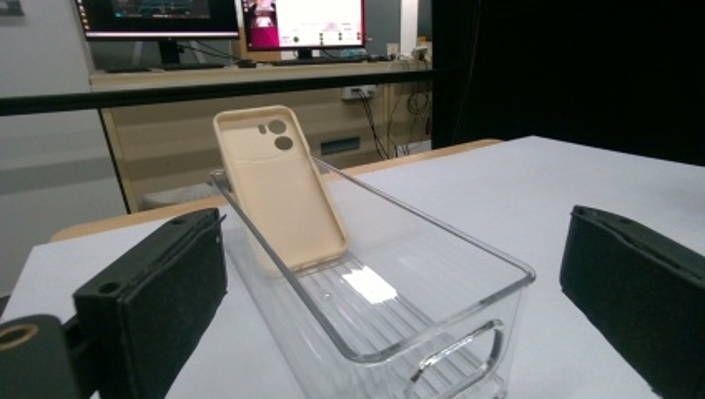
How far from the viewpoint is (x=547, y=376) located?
199 mm

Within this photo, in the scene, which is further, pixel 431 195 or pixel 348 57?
pixel 348 57

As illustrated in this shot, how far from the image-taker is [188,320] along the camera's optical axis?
2.94 inches

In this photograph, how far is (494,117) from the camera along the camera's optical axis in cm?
162.5

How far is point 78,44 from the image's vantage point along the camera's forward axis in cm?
109.0

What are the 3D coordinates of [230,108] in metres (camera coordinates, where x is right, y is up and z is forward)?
(-0.483, 0.353, 1.407)

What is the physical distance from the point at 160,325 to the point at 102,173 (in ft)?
4.68

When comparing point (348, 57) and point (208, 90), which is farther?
point (348, 57)

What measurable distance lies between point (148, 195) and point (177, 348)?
1.49 m

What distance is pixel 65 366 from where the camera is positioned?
0.05m

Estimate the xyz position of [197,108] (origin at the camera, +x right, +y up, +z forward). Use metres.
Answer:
(-0.585, 0.337, 1.341)

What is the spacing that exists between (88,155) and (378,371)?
1400mm

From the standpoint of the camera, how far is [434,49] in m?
1.52

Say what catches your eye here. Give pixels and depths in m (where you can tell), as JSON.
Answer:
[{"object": "beige phone case", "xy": [276, 187], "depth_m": 0.330}, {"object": "clear plastic bin", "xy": [466, 250]}]

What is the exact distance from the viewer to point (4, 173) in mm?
1090

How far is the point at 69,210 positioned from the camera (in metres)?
1.21

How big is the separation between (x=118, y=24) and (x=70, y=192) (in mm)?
734
